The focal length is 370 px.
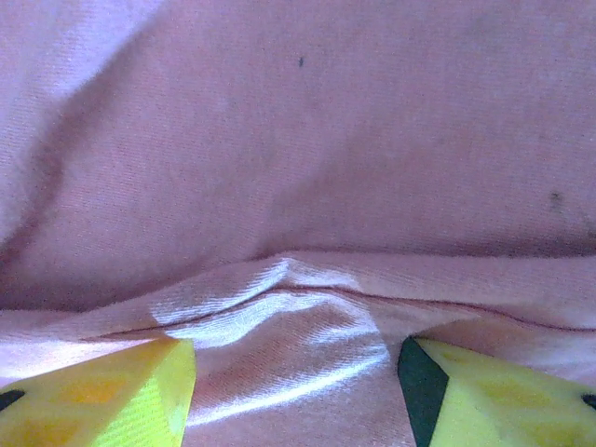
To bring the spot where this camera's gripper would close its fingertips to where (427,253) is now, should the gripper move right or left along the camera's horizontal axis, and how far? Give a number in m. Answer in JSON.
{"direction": "right", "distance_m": 0.028}

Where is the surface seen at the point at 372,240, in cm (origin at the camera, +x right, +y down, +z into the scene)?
(1.7, 0.4, 8.2)

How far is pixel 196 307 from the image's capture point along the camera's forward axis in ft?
0.295

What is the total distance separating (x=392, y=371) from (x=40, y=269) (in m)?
0.102

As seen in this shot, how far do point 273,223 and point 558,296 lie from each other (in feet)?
0.210

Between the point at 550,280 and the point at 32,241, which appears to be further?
the point at 32,241

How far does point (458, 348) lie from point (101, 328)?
0.290ft

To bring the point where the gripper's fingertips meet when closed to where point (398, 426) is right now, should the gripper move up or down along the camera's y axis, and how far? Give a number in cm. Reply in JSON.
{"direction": "down", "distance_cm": 2.3}

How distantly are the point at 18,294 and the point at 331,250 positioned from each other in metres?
0.095

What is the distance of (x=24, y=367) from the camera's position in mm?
106

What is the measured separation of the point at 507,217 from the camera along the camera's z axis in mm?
74

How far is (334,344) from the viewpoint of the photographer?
0.094 meters

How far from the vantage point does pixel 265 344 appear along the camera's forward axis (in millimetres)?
98

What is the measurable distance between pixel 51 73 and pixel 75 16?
0.014 meters

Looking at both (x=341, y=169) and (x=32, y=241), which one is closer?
(x=341, y=169)

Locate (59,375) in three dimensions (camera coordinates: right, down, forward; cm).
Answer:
(-4.5, 2.9, 6.9)

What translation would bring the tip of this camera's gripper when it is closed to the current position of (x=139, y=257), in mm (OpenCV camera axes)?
(-43, -25, 2)

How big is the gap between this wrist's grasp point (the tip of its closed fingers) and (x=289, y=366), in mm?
8

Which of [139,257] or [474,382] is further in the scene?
[139,257]

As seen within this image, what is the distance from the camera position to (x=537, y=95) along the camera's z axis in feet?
0.214

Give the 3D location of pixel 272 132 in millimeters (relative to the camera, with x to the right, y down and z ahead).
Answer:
(-5, -19, 77)

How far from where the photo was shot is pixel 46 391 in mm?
64

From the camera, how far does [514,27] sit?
0.062 metres

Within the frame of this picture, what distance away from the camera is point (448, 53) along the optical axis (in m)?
0.066

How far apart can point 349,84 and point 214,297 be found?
0.187ft
